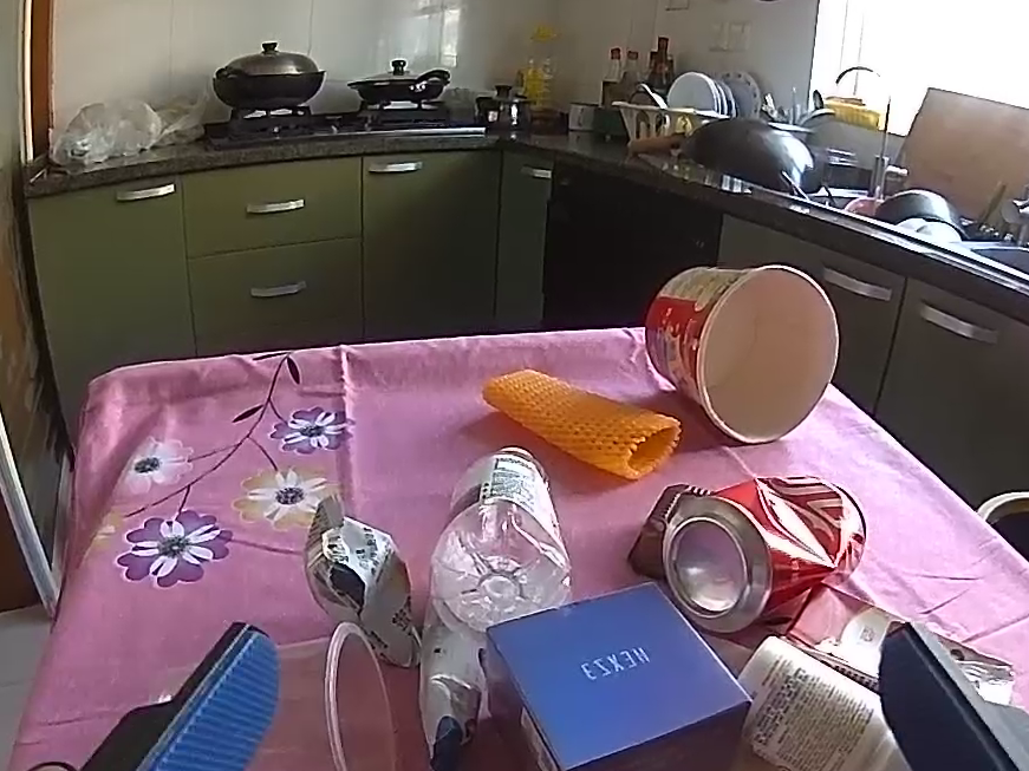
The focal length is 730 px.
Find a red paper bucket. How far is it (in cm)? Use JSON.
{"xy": [749, 347], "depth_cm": 53.7}
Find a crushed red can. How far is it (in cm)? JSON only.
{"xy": [761, 548], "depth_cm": 31.2}
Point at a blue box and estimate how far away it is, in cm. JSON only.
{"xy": [619, 707], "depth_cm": 24.5}
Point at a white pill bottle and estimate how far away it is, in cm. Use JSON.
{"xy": [820, 719], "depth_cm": 25.9}
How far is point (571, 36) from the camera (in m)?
2.225
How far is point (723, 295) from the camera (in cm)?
49.8
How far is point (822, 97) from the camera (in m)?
1.604
